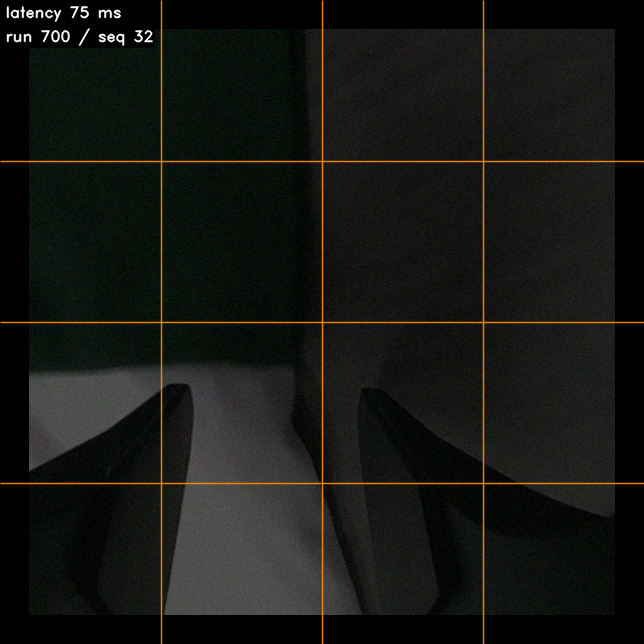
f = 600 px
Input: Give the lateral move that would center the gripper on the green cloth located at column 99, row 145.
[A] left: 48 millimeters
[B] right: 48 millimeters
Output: A
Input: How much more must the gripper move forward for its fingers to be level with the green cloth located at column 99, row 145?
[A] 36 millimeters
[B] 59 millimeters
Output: B
